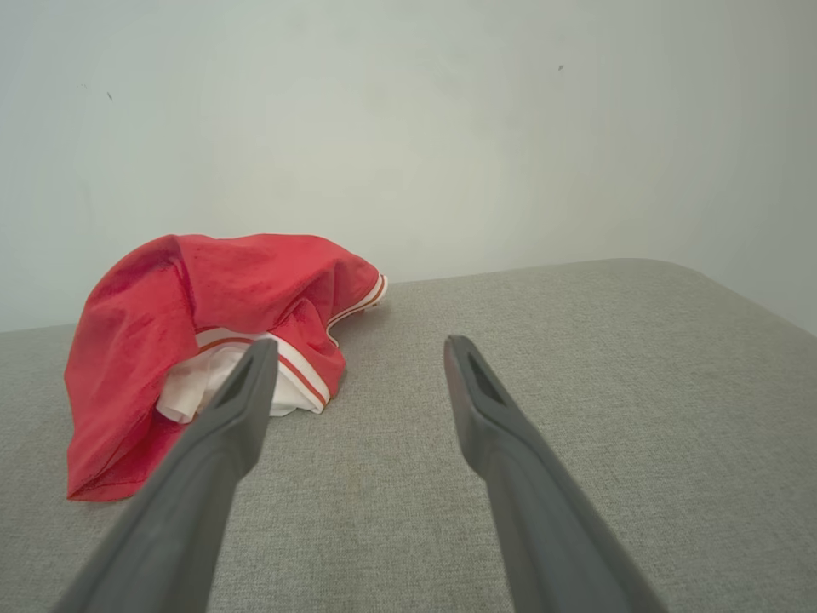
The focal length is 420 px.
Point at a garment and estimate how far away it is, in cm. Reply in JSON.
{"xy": [170, 324], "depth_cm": 24.3}
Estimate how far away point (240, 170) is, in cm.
57.1
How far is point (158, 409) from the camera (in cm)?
24.5
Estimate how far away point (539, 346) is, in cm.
32.0
